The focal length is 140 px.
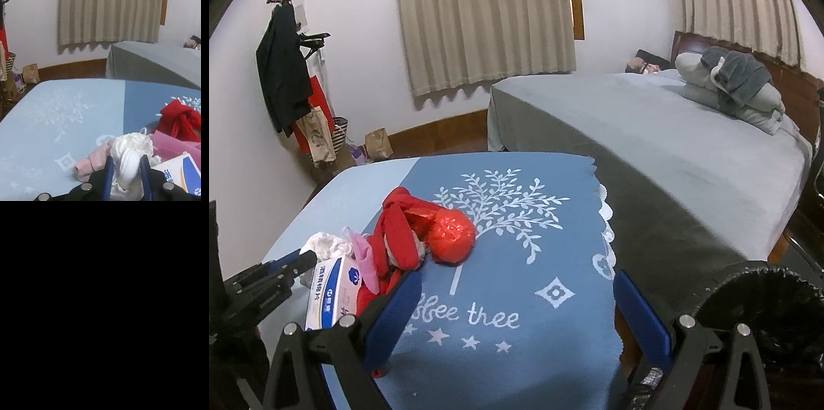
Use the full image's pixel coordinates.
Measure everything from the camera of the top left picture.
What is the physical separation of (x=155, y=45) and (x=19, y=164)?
5.303 feet

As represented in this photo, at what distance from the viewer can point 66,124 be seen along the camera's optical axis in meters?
0.248

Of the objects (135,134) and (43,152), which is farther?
(43,152)

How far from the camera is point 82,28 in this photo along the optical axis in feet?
5.702

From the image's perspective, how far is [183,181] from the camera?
9.7cm

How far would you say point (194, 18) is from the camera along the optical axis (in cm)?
209.7

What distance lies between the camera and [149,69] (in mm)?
981

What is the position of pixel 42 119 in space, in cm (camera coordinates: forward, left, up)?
(26.2, 11.4, -3.4)

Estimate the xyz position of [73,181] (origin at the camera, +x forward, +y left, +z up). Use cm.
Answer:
(15.2, 3.6, -9.6)

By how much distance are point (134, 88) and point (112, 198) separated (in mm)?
289

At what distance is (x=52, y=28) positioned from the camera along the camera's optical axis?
165.8 cm

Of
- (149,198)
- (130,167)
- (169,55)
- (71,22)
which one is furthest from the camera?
(71,22)

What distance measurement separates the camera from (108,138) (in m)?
0.212

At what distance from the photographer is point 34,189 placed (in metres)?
0.139

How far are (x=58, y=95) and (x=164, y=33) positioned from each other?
8.197ft

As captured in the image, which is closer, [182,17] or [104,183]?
[104,183]

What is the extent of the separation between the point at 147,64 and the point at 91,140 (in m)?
0.925
